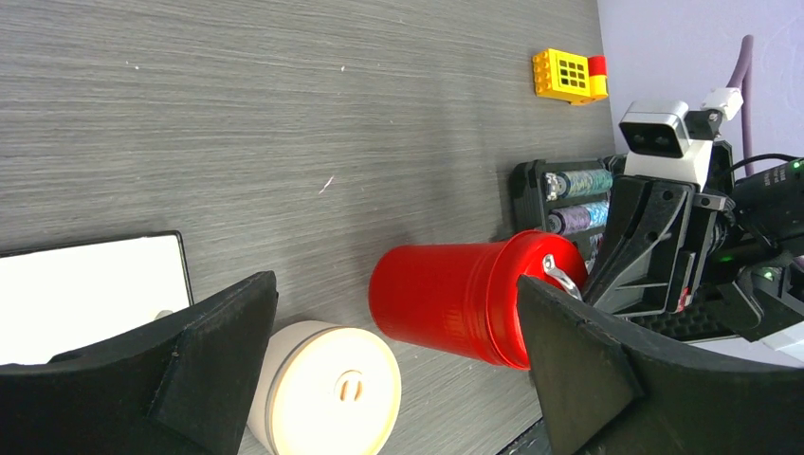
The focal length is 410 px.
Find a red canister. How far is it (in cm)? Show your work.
Location: (442, 286)
Opposite edges: (459, 353), (487, 244)
Span in the image = √((487 - 459)² + (353 - 244)²) = 113 px
Physical span ≈ 9.4 cm
Depth = focal length · physical span / span in the image = 410 · 9.4 / 113 = 34.1 cm
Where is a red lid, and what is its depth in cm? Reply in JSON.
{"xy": [534, 244], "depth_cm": 30.2}
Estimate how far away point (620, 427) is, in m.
0.079
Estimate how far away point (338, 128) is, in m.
0.412
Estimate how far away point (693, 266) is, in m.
0.309
